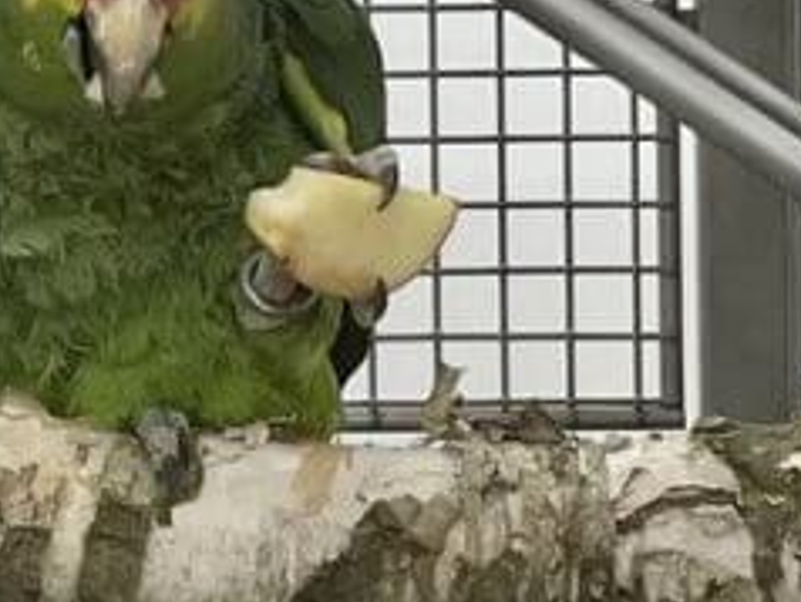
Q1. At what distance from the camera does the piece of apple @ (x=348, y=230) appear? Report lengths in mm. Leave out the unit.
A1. 853

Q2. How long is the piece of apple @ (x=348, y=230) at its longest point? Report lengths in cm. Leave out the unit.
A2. 4

